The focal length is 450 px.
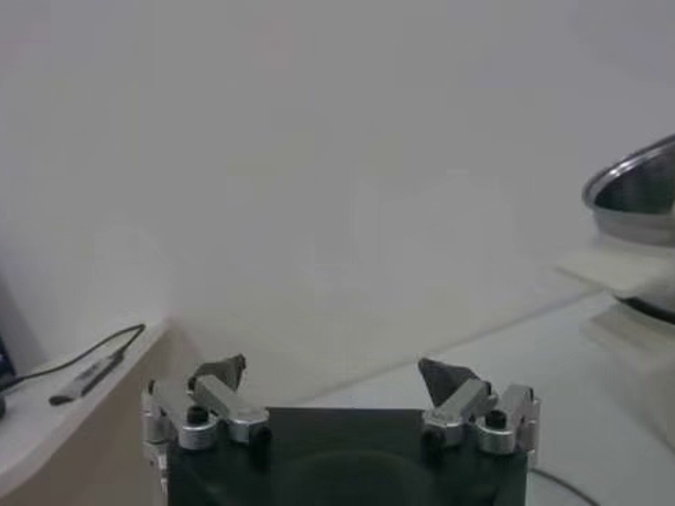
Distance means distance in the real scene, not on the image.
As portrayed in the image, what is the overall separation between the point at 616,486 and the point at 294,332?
1.369 ft

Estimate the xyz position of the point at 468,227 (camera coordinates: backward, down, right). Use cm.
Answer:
(-63.4, -3.5, 18.0)

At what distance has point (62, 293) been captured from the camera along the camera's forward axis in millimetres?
643

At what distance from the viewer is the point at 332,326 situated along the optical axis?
0.66 metres

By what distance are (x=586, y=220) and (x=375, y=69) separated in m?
0.35

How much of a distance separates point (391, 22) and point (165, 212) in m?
0.39

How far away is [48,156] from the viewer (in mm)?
601

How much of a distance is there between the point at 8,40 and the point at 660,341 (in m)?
0.78

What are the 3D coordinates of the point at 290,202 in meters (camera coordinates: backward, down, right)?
(-0.623, -0.069, -0.065)

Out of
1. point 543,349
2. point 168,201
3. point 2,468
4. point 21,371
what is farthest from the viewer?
point 21,371

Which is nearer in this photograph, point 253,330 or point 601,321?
point 601,321

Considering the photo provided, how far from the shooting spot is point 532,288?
653 millimetres

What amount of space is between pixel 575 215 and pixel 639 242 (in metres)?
0.36

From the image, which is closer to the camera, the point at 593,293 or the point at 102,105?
the point at 102,105

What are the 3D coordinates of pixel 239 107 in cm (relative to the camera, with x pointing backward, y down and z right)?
(-59.5, -19.2, -13.0)

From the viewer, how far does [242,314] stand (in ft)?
2.15

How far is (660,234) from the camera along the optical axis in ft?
0.94

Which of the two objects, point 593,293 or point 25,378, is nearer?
point 25,378

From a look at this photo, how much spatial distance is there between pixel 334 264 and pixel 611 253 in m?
0.38

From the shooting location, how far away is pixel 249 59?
58.3 centimetres

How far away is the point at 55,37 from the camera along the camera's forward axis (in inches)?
22.48

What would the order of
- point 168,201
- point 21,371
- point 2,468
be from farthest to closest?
1. point 21,371
2. point 168,201
3. point 2,468

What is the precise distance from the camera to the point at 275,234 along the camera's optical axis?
0.63m
